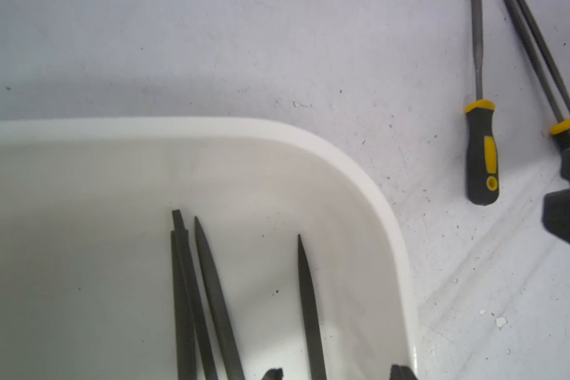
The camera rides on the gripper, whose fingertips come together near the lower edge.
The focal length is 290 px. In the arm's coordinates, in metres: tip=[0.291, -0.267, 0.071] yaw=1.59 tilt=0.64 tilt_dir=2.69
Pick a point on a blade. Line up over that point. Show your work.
Blade: pixel (220, 316)
Spot straight below the gripper: (294, 330)
Offset right in the image ≈ -0.035 m
Offset up in the image ≈ 0.010 m
Image right, in the arm's axes = (cos(yaw), sin(yaw)) = (cos(1.59), sin(1.59)) = (-0.019, 1.000)
Image up, in the arm's axes = (-sin(yaw), cos(yaw)) = (-1.000, -0.019)
Move = offset right × image right + offset up × image up = -0.035 × (-0.019, 1.000) + 0.010 × (-1.000, -0.019) = (-0.009, -0.035) m
Goal = tip + move = (0.291, -0.267) + (-0.009, -0.035) = (0.282, -0.302) m
Distance to move = √((-0.009)² + (-0.035)²) = 0.036 m
Lined up before moving (within 0.02 m)? 0.036 ≥ 0.02, so no
